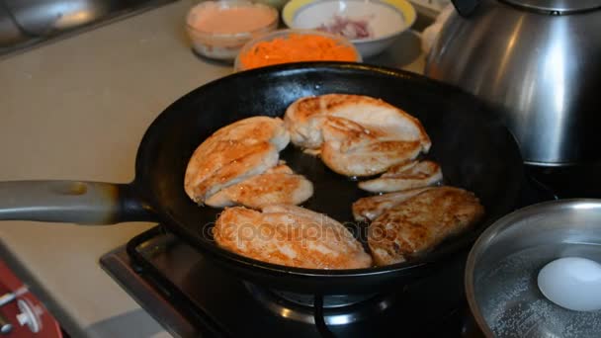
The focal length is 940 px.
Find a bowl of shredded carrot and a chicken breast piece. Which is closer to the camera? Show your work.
Bowl of shredded carrot: pixel (295, 48), depth ≈ 100.0 cm
Chicken breast piece: pixel (289, 238), depth ≈ 74.5 cm
Comparison: 74.5 < 100.0
Closer: chicken breast piece
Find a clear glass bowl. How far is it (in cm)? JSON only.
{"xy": [286, 36], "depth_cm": 102.9}
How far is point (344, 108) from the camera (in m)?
0.88
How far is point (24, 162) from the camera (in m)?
0.93
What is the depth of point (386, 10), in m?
1.10
